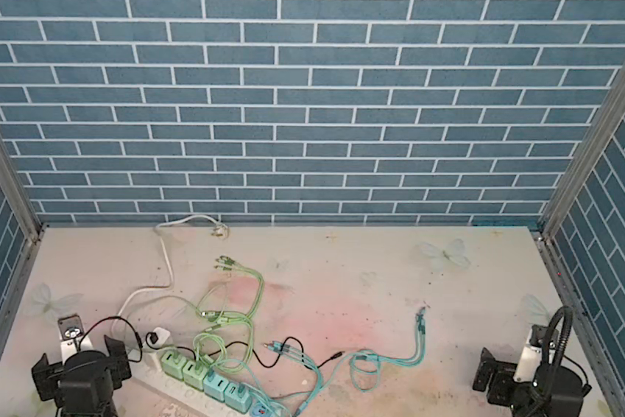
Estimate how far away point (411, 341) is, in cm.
105.6
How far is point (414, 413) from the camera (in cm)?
95.3
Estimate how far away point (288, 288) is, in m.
1.139
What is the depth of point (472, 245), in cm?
121.7
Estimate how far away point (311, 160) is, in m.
1.139
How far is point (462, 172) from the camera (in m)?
1.172
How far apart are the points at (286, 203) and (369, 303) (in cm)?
30.6
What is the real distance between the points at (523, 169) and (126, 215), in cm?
89.0
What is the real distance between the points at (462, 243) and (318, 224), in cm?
32.7
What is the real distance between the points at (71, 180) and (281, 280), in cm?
50.7
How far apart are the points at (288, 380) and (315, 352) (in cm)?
7.7
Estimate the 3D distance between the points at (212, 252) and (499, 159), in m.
0.647
